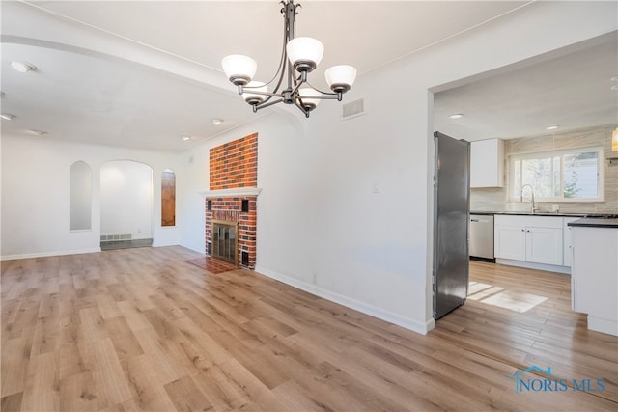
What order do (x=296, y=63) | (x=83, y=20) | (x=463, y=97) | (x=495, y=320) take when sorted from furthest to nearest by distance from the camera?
(x=463, y=97) > (x=495, y=320) > (x=83, y=20) > (x=296, y=63)

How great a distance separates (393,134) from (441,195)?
29.7 inches

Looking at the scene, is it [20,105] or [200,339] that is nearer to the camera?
[200,339]

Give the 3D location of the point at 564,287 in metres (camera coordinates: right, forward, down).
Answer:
(3.41, 3.67, 1.08)

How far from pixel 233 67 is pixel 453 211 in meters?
2.52

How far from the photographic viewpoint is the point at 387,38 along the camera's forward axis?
2.18 meters

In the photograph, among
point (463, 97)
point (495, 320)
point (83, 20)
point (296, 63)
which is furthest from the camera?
point (463, 97)

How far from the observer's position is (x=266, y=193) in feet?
14.0

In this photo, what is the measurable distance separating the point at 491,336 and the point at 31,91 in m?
5.45

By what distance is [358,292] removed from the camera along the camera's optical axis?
2.91 metres

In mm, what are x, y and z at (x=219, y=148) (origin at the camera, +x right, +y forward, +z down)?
(-1827, 5621, -1185)

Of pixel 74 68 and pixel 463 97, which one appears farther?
pixel 463 97

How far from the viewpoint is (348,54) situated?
7.89 feet

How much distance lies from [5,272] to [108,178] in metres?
4.09

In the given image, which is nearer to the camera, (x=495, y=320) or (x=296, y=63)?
(x=296, y=63)

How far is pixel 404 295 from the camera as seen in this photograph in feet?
8.28

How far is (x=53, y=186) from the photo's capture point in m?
5.73

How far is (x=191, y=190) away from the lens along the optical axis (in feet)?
22.4

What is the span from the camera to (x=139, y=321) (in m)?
2.57

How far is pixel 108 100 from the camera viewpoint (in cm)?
353

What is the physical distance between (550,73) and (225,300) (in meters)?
4.02

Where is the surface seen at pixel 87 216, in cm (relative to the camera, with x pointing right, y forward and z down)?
(-499, 619, 24)

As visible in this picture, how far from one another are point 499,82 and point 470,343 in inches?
98.6
